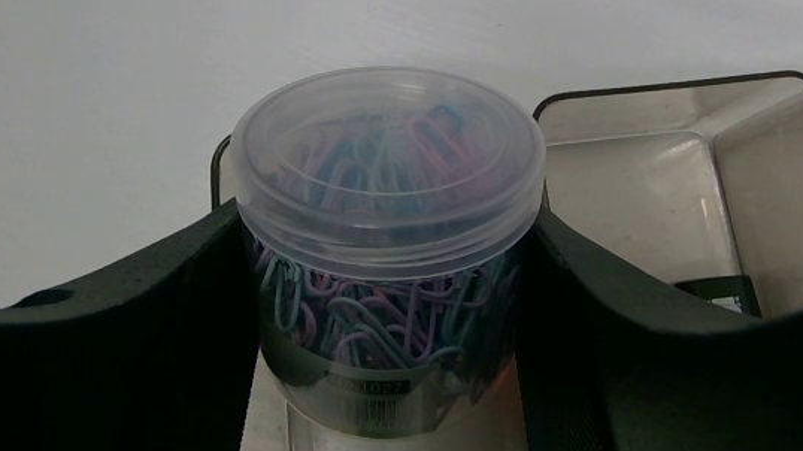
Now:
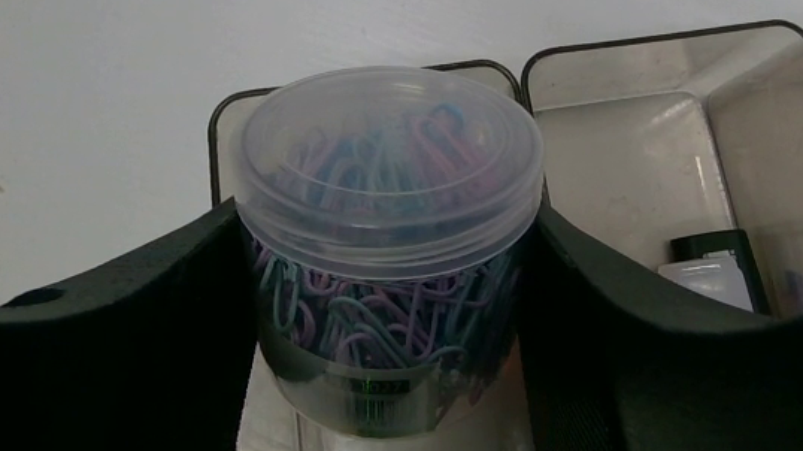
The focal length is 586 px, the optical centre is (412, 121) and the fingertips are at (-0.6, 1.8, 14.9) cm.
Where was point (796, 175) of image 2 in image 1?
[802, 222]
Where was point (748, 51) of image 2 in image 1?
[758, 97]
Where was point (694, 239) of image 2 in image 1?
[699, 284]
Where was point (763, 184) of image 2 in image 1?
[769, 229]
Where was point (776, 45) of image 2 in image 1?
[787, 93]
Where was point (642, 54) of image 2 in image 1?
[652, 99]
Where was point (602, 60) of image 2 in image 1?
[611, 104]
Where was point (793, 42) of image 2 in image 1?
out of view
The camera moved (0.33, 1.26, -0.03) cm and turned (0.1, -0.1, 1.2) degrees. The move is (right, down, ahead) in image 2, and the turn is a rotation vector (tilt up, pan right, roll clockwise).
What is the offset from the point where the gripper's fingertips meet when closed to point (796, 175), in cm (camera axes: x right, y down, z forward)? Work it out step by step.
In image 1: (802, 222)
Lens distortion: small
Without the rotation = (802, 222) rotated by (-0.1, 0.1, -1.2) degrees = (806, 215)
Shift in y = 215 - 175 = 40 px
Pixels from centre = 215 - 121 = 94 px
Depth = (focal length * move down - pixels from centre * move ahead) / shift = (586 * 1.26 - 94 * (-0.03)) / 40 = (738.36 - (-2.82)) / 40 = 741.18 / 40 = 18.5 cm
Right of the camera ≈ 12.3 cm
Down from the camera ≈ 1.7 cm
Offset = (right, down, depth) - fingertips = (12.3, 1.7, 18.5) - (-0.6, 1.8, 14.9) = (12.9, -0.1, 3.6) cm
Between the fingers? no
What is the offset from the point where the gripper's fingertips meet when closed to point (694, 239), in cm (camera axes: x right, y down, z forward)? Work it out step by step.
In image 1: (699, 284)
Lens distortion: small
Without the rotation = (699, 284) rotated by (-0.1, 0.1, -1.2) degrees = (704, 279)
Shift in y = 279 - 239 = 40 px
Pixels from centre = 279 - 121 = 158 px
Depth = (focal length * move down - pixels from centre * move ahead) / shift = (586 * 1.26 - 158 * (-0.03)) / 40 = (738.36 - (-4.74)) / 40 = 743.1 / 40 = 18.6 cm
Right of the camera = (x - centre x) * depth / focal length = (694 - 412) * 18.6 / 586 = 9.0 cm
Down from the camera = (y - centre y) * depth / focal length = (239 - 121) * 18.6 / 586 = 3.7 cm
Offset = (right, down, depth) - fingertips = (9.0, 3.7, 18.6) - (-0.6, 1.8, 14.9) = (9.6, 1.9, 3.7) cm
Between the fingers? no
